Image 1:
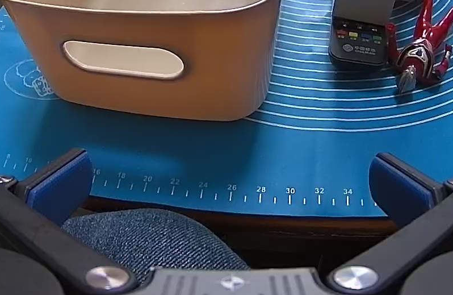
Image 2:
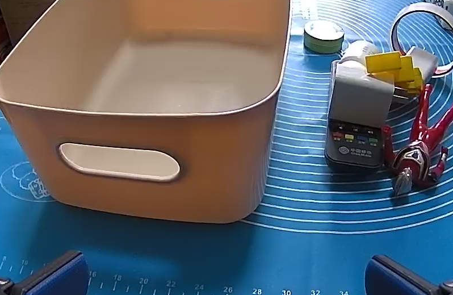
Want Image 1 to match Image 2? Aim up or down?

up

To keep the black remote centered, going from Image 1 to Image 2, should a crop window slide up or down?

down

